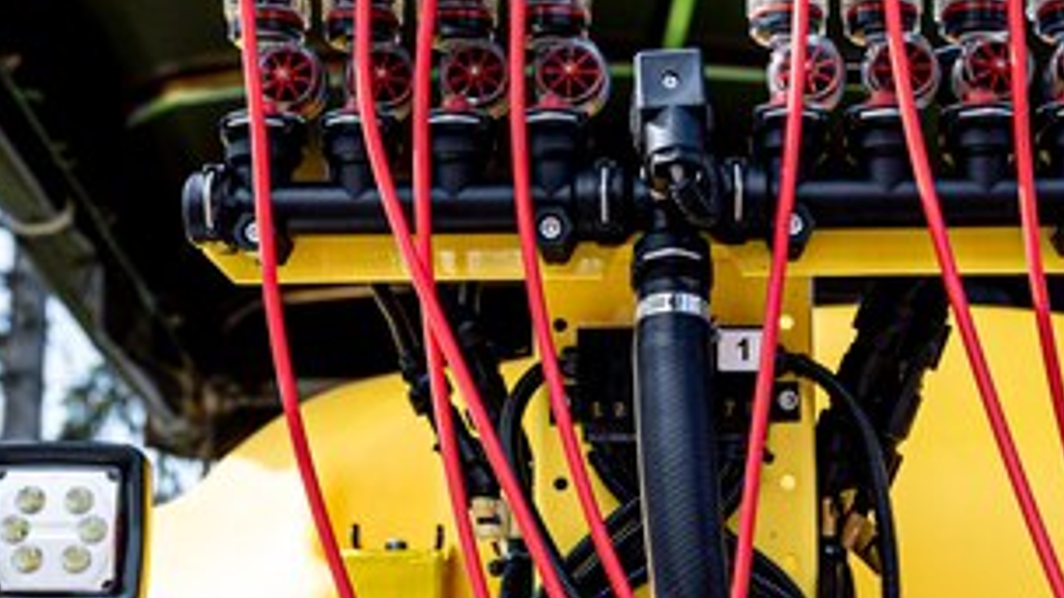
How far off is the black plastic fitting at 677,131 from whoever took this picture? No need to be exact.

That's 107 cm.

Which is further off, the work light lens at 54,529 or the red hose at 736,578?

The work light lens lies farther out.

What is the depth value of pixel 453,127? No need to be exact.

Roughly 110 cm.

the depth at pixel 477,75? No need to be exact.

111 cm from the camera.

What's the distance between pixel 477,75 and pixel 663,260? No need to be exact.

It comes to 13 cm.

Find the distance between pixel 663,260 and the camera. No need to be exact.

Roughly 110 cm from the viewpoint.

